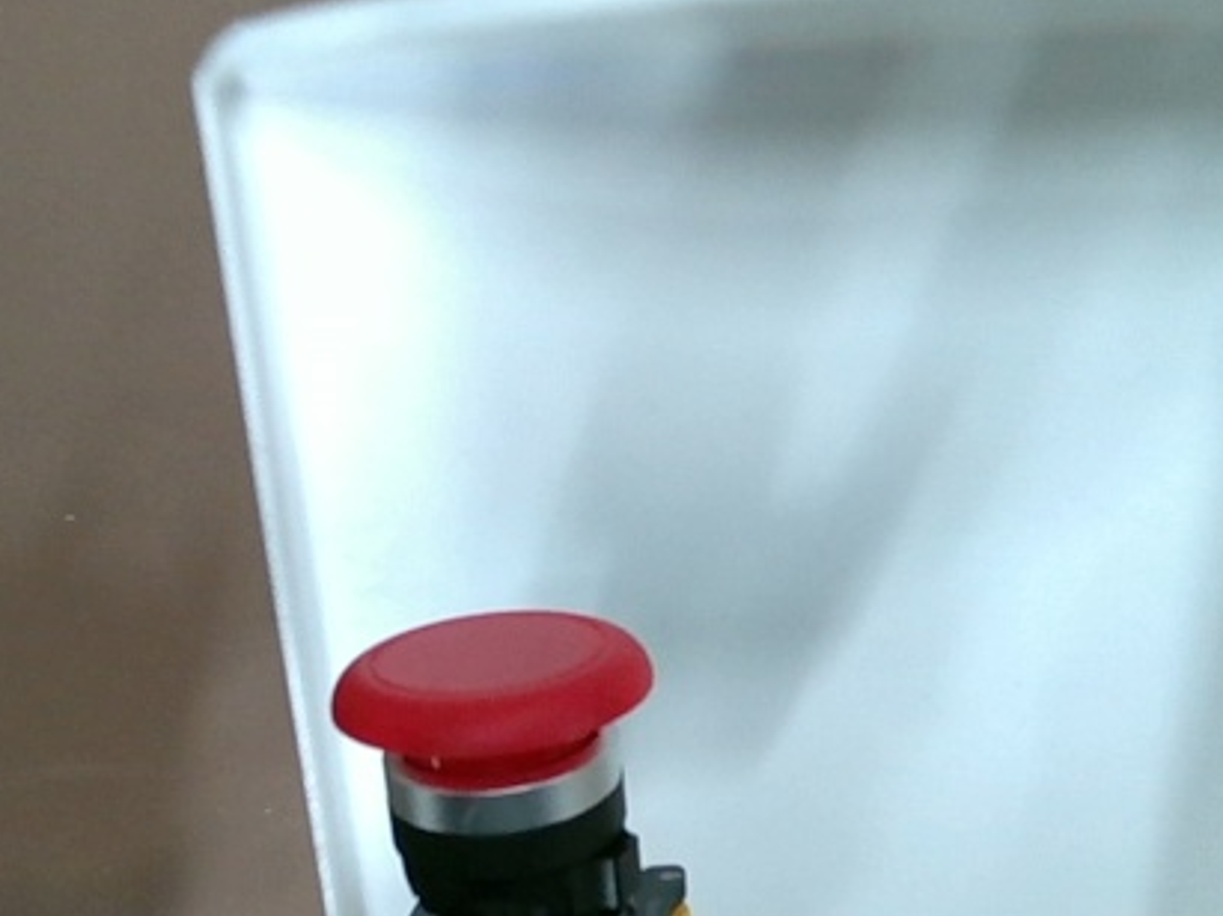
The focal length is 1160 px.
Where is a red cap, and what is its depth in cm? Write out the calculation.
Position in the image: (489, 700)
Endpoints: (334, 712), (646, 690)
Span in the image = √((646 − 334)² + (712 − 690)²) = 313 px
Actual span ≈ 4.0 cm
Depth = focal length × actual span / span in the image = 1160 × 4.0 / 313 = 14.8 cm
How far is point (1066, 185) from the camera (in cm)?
26.4
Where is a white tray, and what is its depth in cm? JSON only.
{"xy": [998, 331], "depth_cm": 27.6}
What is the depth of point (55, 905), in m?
0.40
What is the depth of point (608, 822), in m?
0.15
